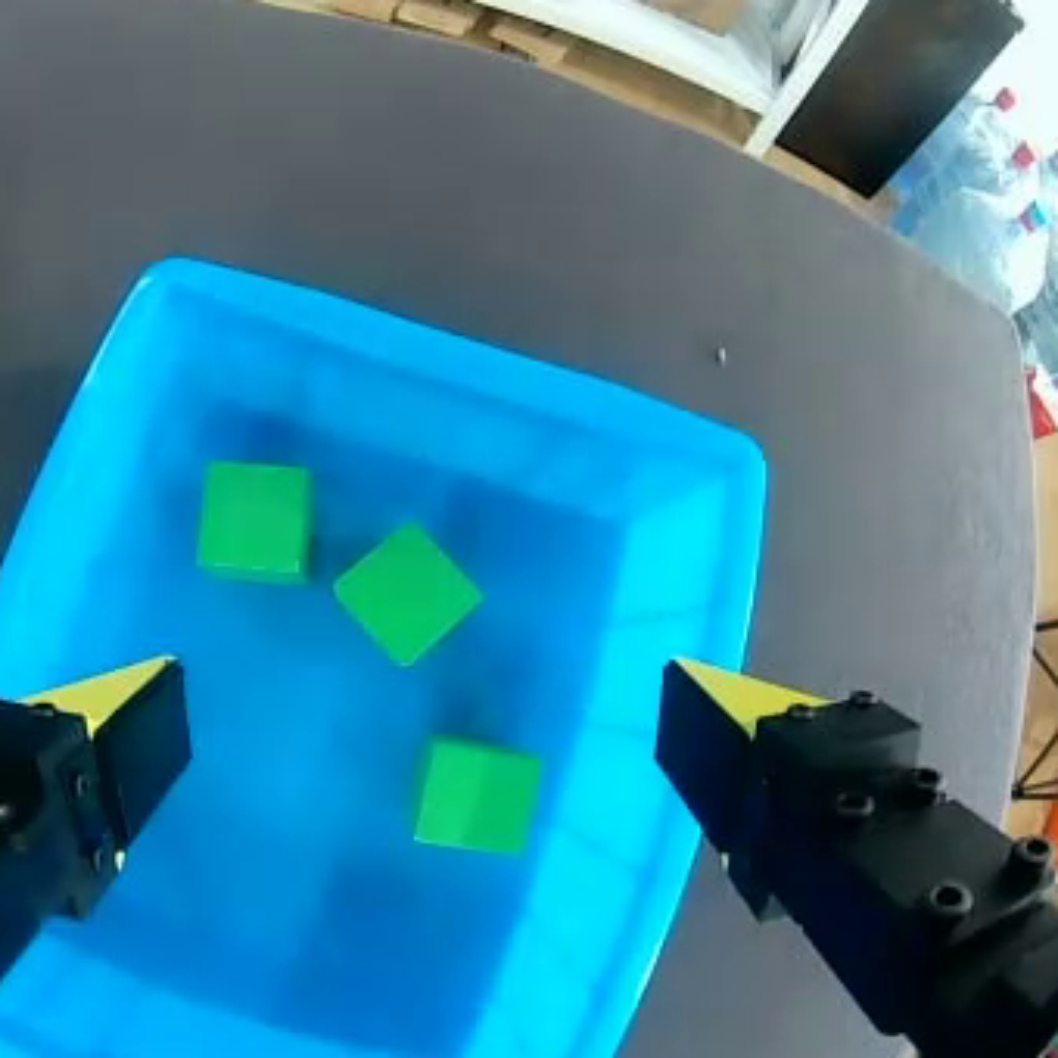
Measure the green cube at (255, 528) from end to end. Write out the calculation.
Real size ≈ 3.2 cm
Endpoints: (251, 580), (260, 465)
Size in pixels = √((260 - 251)² + (580 - 465)²) = 115 px
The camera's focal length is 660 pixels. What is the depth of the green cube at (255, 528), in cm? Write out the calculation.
Depth = focal length · real size / size in pixels = 660 · 3.2 / 115 = 18.4 cm
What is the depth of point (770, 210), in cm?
28.1
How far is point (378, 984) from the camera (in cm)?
15.5
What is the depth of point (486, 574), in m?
0.204
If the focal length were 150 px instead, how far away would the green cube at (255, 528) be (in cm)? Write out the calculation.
Depth = focal length · real size / size in pixels = 150 · 3.2 / 115 = 4.2 cm
